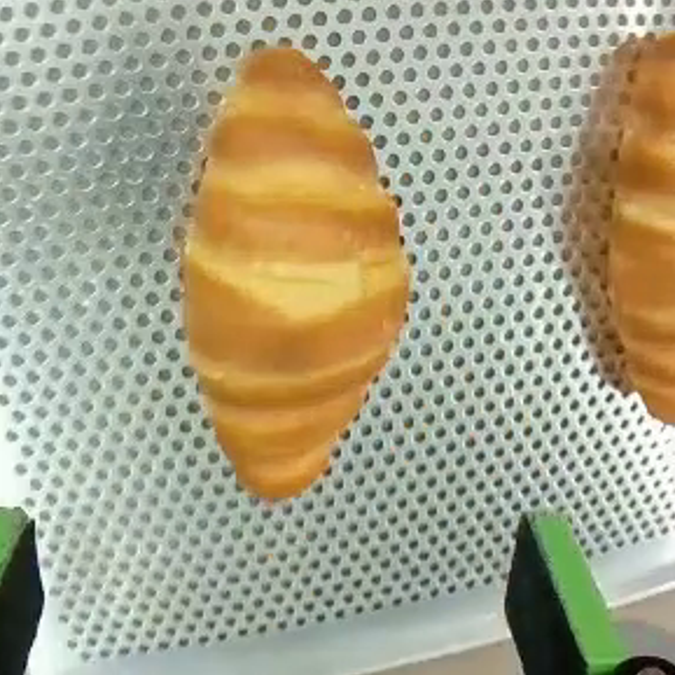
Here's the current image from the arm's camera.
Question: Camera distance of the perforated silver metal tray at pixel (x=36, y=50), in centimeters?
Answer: The distance from the camera to the perforated silver metal tray at pixel (x=36, y=50) is 24.9 centimeters.

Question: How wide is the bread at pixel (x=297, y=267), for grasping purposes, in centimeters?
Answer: The span of the bread at pixel (x=297, y=267) from edge to edge is 6.7 centimeters.

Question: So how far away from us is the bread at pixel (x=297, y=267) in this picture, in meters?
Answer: The camera sees the bread at pixel (x=297, y=267) at a depth of 0.231 meters.

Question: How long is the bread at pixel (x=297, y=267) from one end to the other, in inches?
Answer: Tip to tip, the bread at pixel (x=297, y=267) measures about 5.5 inches.

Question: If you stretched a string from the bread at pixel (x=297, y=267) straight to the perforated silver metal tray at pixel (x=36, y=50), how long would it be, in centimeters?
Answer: In the real scene, the bread at pixel (x=297, y=267) and the perforated silver metal tray at pixel (x=36, y=50) are separated by 10.7 centimeters, point to point.

